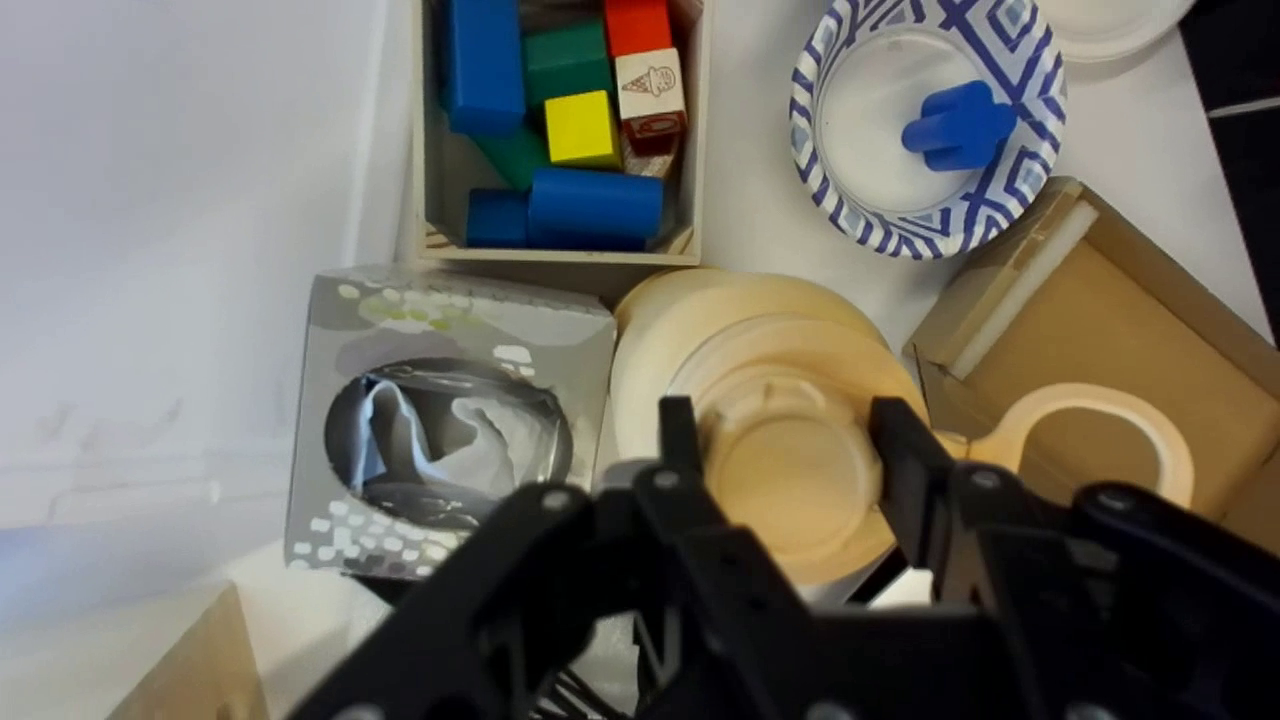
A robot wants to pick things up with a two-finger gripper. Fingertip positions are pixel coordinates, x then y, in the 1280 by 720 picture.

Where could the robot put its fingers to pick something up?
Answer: [[946, 211], [957, 49]]

